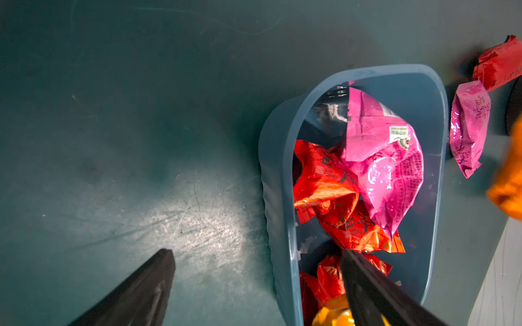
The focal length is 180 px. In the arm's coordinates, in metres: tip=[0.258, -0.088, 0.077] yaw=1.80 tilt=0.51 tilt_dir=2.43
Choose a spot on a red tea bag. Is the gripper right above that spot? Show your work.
Red tea bag: at (359, 234)
Going straight down, the gripper lands at: (226, 208)
Offset right in the image ~ 0.117 m
Offset up in the image ~ -0.030 m
Image right, in the arm's axes = (cos(yaw), sin(yaw)) = (cos(1.80), sin(1.80)) = (-0.227, 0.974)
Image up, in the arm's axes = (-sin(yaw), cos(yaw)) = (-0.974, -0.227)
Move = offset right * image right + offset up * image up = 0.117 * (-0.227, 0.974) + (-0.030) * (-0.974, -0.227) = (0.003, 0.121) m
Target = tip + move = (0.258, -0.088) + (0.003, 0.121) = (0.261, 0.033) m
Distance to move = sqrt(0.003**2 + 0.121**2) = 0.121 m
Lined up (within 0.02 m)? 0.121 >= 0.02, so no
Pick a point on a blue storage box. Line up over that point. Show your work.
Blue storage box: at (406, 87)
Going straight down, the gripper lands at: (226, 208)
Offset right in the image ~ 0.139 m
Offset up in the image ~ 0.093 m
Image right, in the arm's axes = (cos(yaw), sin(yaw)) = (cos(1.80), sin(1.80)) = (-0.227, 0.974)
Image up, in the arm's axes = (-sin(yaw), cos(yaw)) = (-0.974, -0.227)
Move = offset right * image right + offset up * image up = 0.139 * (-0.227, 0.974) + 0.093 * (-0.974, -0.227) = (-0.122, 0.114) m
Target = tip + move = (0.258, -0.088) + (-0.122, 0.114) = (0.136, 0.026) m
Distance to move = sqrt((-0.122)**2 + 0.114**2) = 0.167 m
Lined up before moving (within 0.02 m)? 0.167 >= 0.02, so no
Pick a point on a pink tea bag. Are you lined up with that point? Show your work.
Pink tea bag: at (472, 101)
Going straight down, the gripper lands at: (226, 208)
Offset right in the image ~ 0.341 m
Offset up in the image ~ 0.095 m
Image right, in the arm's axes = (cos(yaw), sin(yaw)) = (cos(1.80), sin(1.80)) = (-0.227, 0.974)
Image up, in the arm's axes = (-sin(yaw), cos(yaw)) = (-0.974, -0.227)
Move = offset right * image right + offset up * image up = 0.341 * (-0.227, 0.974) + 0.095 * (-0.974, -0.227) = (-0.170, 0.311) m
Target = tip + move = (0.258, -0.088) + (-0.170, 0.311) = (0.088, 0.223) m
Distance to move = sqrt((-0.170)**2 + 0.311**2) = 0.354 m
Lined up (within 0.02 m)? 0.354 >= 0.02, so no
